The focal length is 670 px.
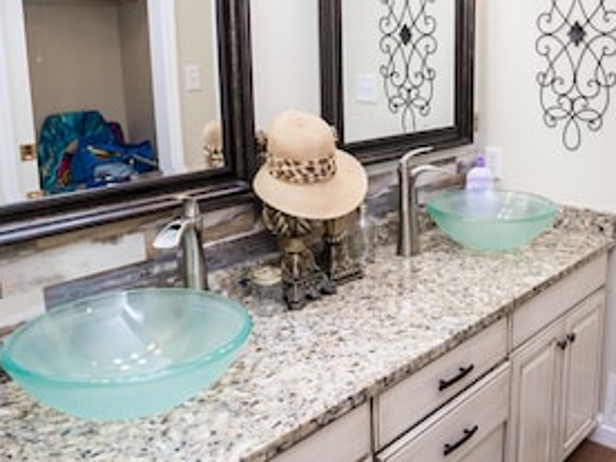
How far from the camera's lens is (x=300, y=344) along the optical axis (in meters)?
1.49

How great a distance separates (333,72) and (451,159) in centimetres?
69

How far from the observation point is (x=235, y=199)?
5.67 feet

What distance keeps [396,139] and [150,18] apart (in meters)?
0.88

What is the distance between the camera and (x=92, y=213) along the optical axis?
4.91 feet

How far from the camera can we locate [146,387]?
1.15 metres

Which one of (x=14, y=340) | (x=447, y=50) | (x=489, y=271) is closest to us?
(x=14, y=340)

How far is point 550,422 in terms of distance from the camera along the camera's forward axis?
2.03 meters

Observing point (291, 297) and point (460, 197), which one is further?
point (460, 197)

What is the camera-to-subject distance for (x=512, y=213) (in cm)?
228

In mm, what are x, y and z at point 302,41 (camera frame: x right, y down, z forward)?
(-10, -514, 1808)

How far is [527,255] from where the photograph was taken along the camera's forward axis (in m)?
1.99

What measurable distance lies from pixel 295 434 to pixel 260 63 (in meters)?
0.94

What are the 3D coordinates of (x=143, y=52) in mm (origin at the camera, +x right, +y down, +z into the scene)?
(-344, -391, 1519)

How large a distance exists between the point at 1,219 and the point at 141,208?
273 mm

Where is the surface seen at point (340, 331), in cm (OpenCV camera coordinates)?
(8, 22, 154)

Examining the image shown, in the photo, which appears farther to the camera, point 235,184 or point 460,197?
point 460,197

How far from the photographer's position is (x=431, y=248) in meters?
2.09

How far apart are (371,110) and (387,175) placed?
0.22 meters

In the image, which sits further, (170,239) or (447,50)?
(447,50)

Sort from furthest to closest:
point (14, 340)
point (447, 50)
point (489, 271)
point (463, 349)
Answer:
point (447, 50) > point (489, 271) > point (463, 349) > point (14, 340)

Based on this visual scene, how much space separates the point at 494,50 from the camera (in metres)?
2.32

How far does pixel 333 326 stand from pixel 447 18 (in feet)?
3.94
